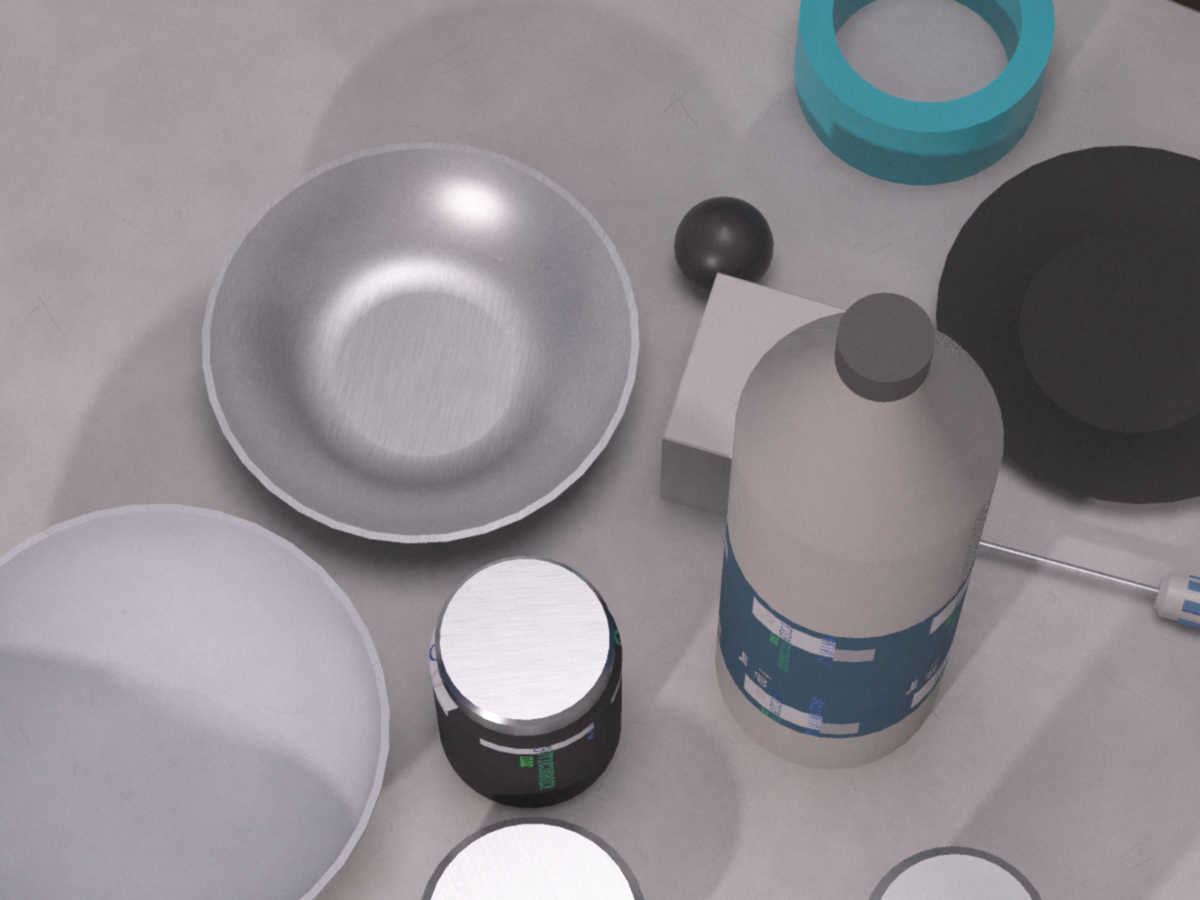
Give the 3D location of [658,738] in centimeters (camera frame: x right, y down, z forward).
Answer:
(2.2, 11.1, 138.3)

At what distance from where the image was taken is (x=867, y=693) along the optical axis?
1.29m

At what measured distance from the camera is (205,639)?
1387mm

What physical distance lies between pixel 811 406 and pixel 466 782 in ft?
0.96

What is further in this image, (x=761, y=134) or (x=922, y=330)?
(x=761, y=134)

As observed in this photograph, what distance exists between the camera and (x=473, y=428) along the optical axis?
142.6 cm

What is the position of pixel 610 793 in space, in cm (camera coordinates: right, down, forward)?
(0.4, 13.1, 137.5)

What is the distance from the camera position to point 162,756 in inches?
54.18

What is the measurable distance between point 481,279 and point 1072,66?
262mm

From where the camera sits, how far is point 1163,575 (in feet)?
4.62

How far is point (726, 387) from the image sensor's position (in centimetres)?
136.7

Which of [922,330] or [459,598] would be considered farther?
[459,598]

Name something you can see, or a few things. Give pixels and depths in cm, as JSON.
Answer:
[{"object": "ball", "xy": [723, 242], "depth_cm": 141.8}, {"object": "bottle", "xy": [852, 531], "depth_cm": 115.5}]

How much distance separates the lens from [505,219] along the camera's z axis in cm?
144.3

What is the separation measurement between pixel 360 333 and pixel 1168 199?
33.0cm

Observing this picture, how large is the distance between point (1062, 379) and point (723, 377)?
15.2 cm

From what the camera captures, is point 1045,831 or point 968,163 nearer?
point 1045,831

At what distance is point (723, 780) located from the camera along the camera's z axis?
54.19 inches
